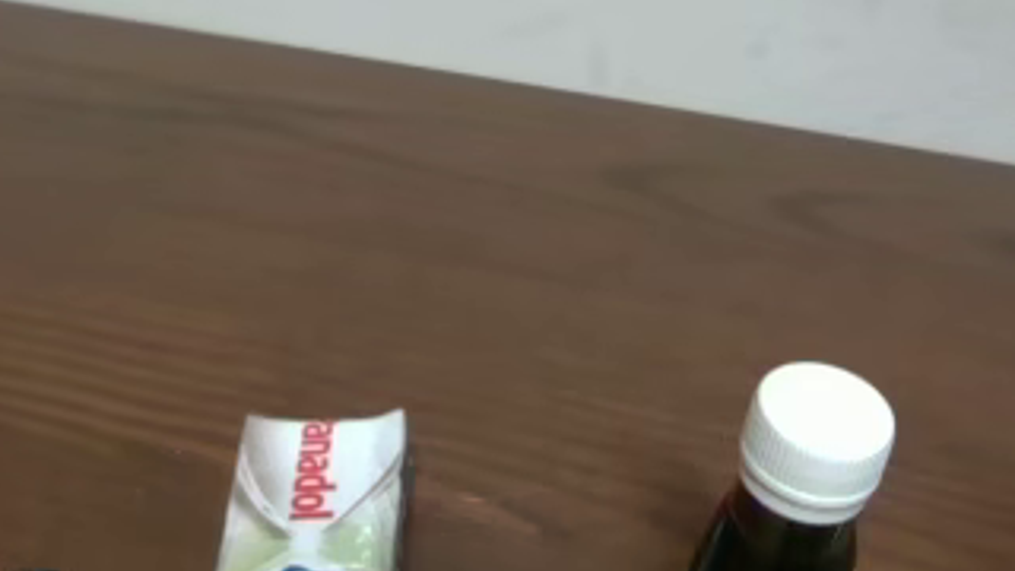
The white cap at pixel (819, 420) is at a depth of 0.213 m.
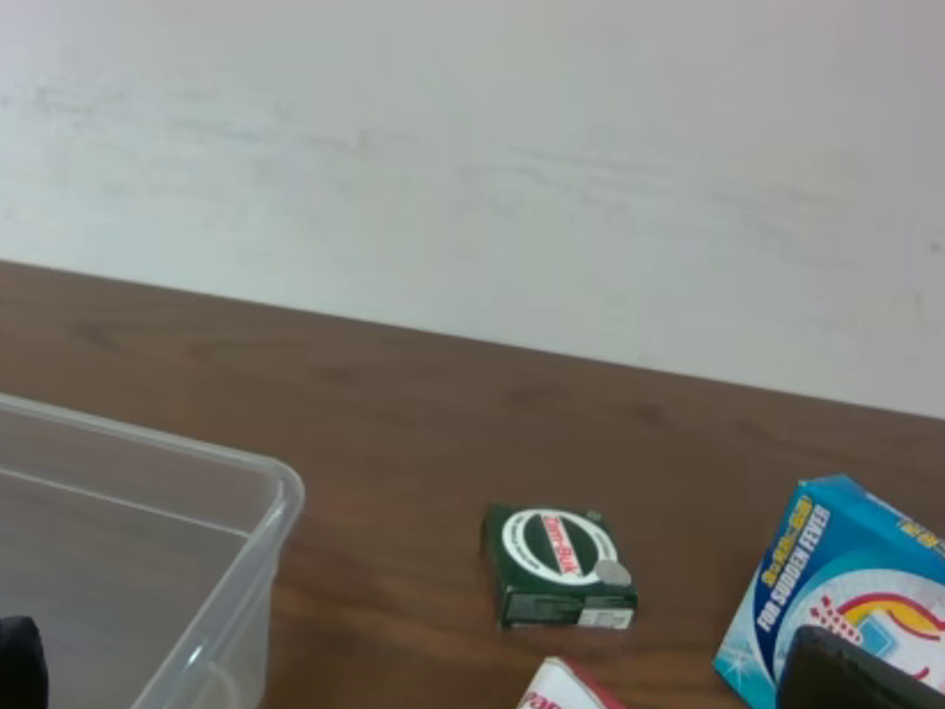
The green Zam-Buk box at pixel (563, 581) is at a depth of 0.337 m.
